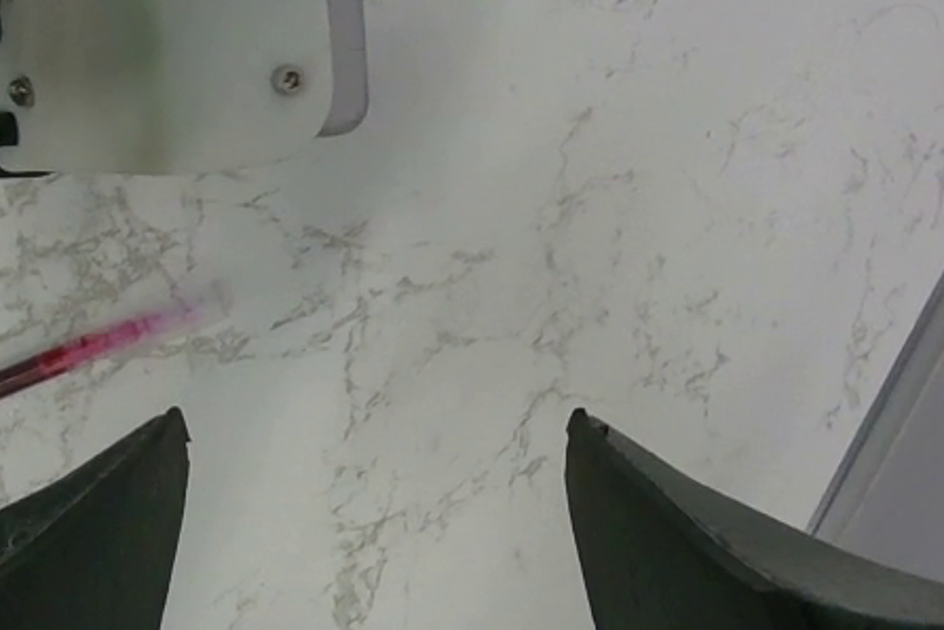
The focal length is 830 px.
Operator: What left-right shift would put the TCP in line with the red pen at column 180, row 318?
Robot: The left-right offset of the red pen with respect to the end effector is 7 cm to the left.
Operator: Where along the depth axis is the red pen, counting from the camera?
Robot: From where the picture was taken, the red pen is about 30 cm away.
